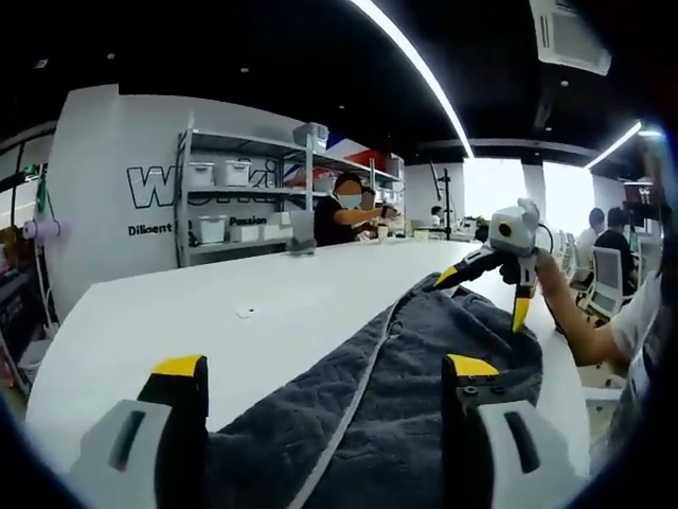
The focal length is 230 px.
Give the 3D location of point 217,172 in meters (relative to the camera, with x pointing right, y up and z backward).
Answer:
(-1.136, 0.834, -1.919)

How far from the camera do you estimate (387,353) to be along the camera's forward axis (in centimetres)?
27.1

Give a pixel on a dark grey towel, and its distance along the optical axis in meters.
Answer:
(424, 392), 0.188 meters

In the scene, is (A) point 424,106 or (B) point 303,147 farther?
(A) point 424,106

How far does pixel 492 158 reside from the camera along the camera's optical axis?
164.38 inches

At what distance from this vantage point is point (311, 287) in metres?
0.58

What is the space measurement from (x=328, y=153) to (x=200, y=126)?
2427mm

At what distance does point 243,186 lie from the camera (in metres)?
1.97

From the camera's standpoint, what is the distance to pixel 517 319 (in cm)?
18.6

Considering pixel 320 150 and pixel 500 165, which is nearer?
pixel 320 150

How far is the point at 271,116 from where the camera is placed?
277.2cm

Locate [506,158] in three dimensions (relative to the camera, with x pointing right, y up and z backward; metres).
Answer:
(4.352, 2.411, -3.859)

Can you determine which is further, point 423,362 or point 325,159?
point 325,159

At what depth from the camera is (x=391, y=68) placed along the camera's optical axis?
6.637ft

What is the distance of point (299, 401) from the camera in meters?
0.18

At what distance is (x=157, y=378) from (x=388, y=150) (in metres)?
5.80

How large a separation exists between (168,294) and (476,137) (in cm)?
583.3

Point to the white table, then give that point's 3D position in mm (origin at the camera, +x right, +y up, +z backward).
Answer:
[211,318], at (-229, -120, -372)

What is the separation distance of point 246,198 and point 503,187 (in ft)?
18.34
